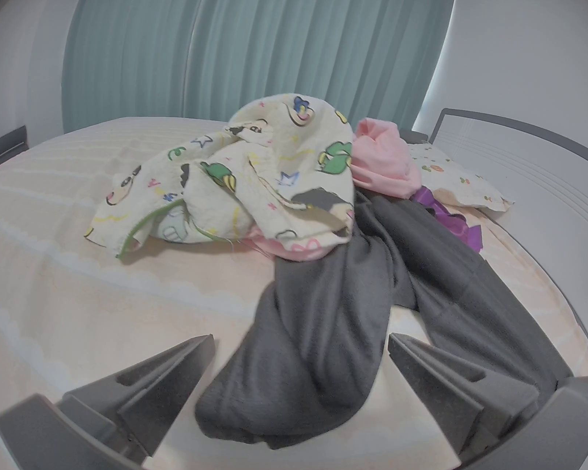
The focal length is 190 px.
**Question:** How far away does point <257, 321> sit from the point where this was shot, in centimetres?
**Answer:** Estimated at 9.6 cm.

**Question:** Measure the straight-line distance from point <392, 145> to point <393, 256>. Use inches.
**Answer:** Around 5.7 in.

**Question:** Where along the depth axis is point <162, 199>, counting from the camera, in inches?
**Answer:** 5.1 in, roughly.

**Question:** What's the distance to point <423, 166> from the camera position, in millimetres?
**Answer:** 556 mm from the camera.

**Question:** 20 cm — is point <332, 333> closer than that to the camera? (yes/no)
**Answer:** Yes

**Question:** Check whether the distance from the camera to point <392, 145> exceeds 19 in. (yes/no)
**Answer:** No

